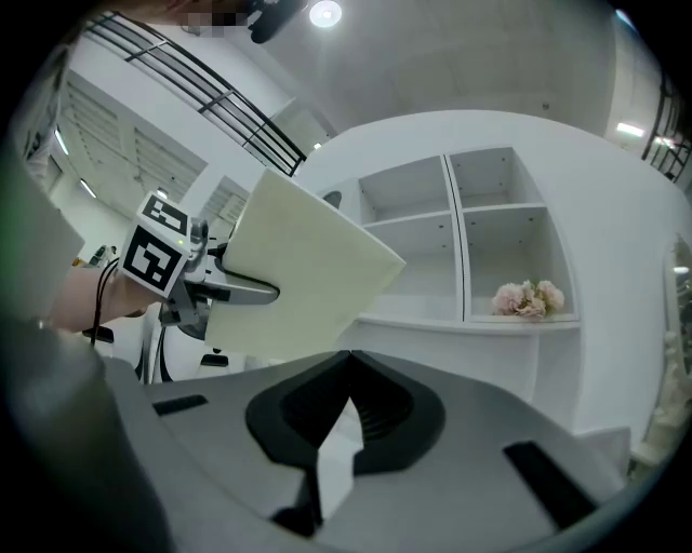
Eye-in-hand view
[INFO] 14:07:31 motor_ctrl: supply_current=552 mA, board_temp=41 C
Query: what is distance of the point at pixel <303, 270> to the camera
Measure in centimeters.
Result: 20.7
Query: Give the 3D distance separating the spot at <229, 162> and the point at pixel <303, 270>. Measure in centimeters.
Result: 209.2
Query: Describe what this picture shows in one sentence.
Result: A fisheye view from a gripper shows a second gripper with black-and-white markers holding a pale yellow sheet-like object, in front of a white shelving unit in a bright room.
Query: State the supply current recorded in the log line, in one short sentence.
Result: The supply current recorded is 552 mA.
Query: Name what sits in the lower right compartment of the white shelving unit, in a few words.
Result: A bunch of pale pink flowers
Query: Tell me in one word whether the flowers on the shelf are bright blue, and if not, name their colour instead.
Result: Pink
